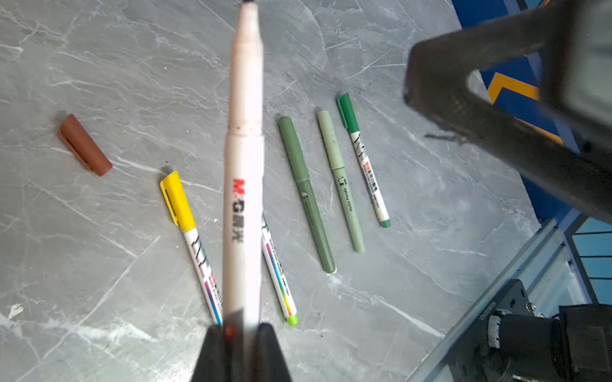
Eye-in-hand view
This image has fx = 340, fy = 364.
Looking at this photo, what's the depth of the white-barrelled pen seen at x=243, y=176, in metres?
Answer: Approx. 0.082 metres.
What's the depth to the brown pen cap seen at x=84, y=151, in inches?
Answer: Approx. 7.8 inches.
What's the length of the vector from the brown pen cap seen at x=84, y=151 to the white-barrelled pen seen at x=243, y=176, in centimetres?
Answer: Approx. 17.4 centimetres.
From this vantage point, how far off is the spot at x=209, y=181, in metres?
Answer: Approx. 0.266 metres.
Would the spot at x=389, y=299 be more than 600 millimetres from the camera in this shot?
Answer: No.
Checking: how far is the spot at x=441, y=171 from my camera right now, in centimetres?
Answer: Approx. 49.6 centimetres.
